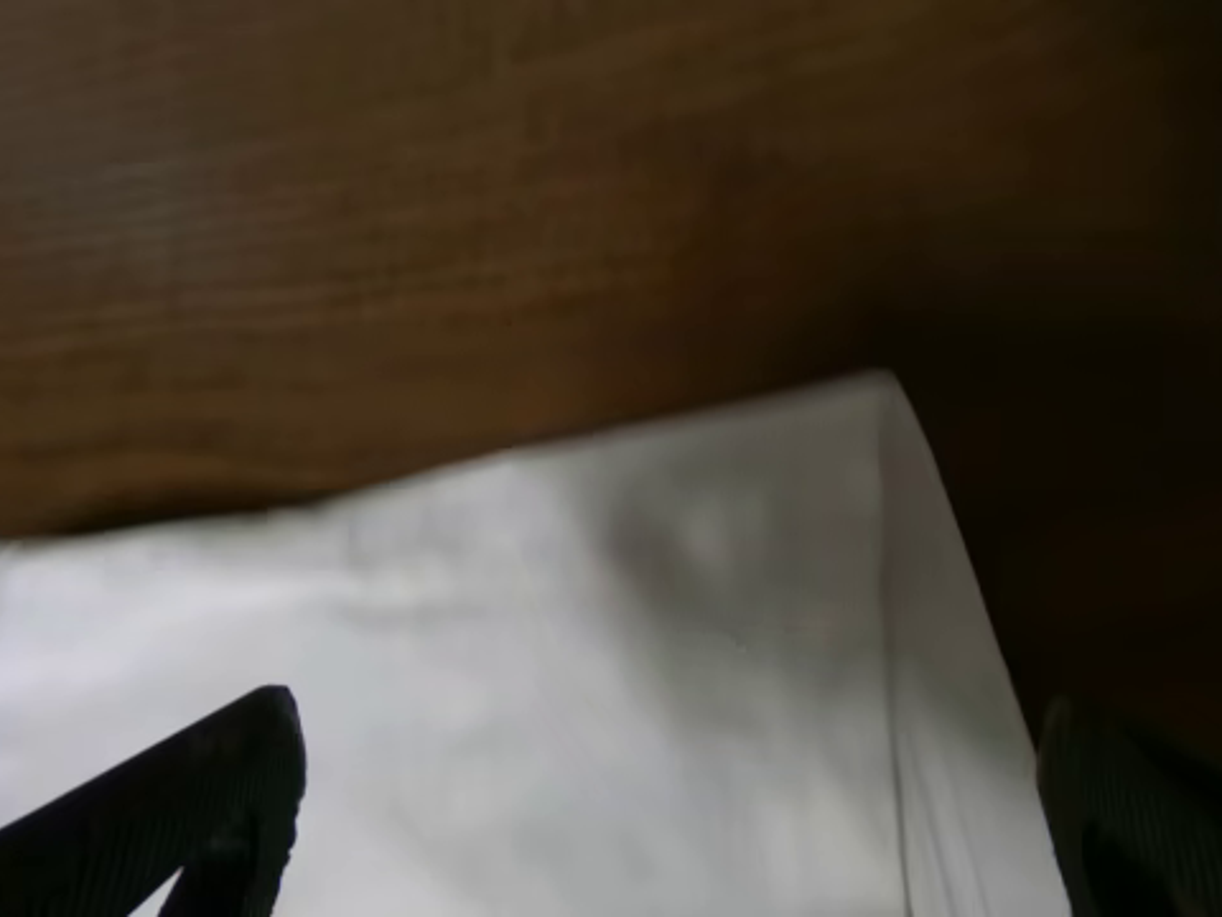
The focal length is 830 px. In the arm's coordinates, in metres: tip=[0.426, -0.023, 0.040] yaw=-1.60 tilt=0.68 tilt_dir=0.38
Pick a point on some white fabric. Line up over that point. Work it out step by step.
White fabric: pixel (576, 627)
Spot straight below the gripper: (755, 710)
Gap right in the image: about -0.033 m
Gap up in the image: about 0.013 m
Image right, in the arm's axes = (cos(yaw), sin(yaw)) = (cos(-1.60), sin(-1.60)) = (-0.029, -1.000)
Image up, in the arm's axes = (-sin(yaw), cos(yaw)) = (1.000, -0.029)
Move = gap right * image right + gap up * image up = -0.033 * (-0.029, -1.000) + 0.013 * (1.000, -0.029) = (0.014, 0.033) m
New position = tip + move = (0.426, -0.023) + (0.014, 0.033) = (0.440, 0.010) m
Length of the move = sqrt(0.014^2 + 0.033^2) = 0.036 m
Already lined up (within 0.02 m)? 0.036 >= 0.02, so no
